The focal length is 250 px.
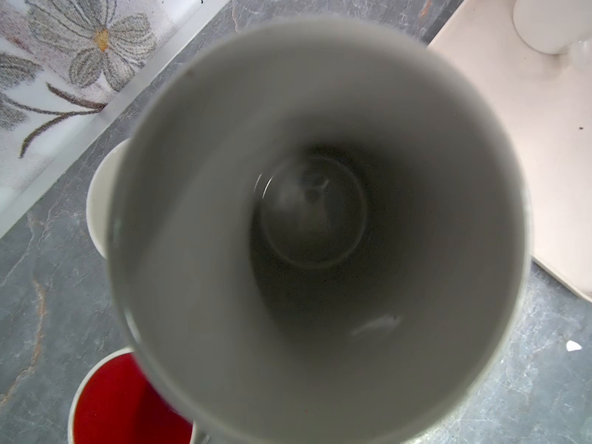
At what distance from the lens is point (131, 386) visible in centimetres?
19.2

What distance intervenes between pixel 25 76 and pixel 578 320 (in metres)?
0.555

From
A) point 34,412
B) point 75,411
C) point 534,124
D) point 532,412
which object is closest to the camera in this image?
point 75,411

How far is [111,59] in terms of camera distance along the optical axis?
29.3 cm

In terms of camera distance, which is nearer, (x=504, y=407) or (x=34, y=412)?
(x=504, y=407)

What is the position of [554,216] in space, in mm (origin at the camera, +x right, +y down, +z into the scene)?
(243, -5, 214)

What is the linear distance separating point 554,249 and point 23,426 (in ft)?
1.729

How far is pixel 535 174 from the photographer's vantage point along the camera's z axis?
0.220 m

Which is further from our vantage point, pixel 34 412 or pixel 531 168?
pixel 34 412

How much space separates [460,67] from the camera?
24.1 cm

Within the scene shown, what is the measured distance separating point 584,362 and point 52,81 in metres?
0.565

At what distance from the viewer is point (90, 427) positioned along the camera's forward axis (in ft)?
0.579

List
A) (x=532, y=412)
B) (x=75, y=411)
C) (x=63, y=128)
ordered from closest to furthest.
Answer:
(x=75, y=411) → (x=532, y=412) → (x=63, y=128)

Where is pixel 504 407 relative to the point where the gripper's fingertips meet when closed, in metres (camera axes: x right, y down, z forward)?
(0.178, 0.104, 0.112)

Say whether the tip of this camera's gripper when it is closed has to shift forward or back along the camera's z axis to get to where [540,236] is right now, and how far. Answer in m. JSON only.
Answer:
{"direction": "forward", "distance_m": 0.119}

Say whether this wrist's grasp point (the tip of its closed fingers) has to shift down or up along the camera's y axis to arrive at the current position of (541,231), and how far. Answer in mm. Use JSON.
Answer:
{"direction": "up", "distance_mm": 42}

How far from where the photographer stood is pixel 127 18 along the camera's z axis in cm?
27.8

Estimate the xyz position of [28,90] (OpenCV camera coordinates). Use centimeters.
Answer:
(-26.0, -12.1, 26.4)

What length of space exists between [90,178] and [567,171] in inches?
19.01

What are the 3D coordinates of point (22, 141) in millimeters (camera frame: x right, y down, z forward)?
(-290, -80, 288)

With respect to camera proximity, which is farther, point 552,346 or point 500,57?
point 500,57

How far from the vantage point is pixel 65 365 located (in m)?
0.264

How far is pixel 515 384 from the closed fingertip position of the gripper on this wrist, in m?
0.236

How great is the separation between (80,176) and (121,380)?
0.694ft

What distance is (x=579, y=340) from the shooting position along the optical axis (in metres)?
0.203

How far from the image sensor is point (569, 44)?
22.5 centimetres
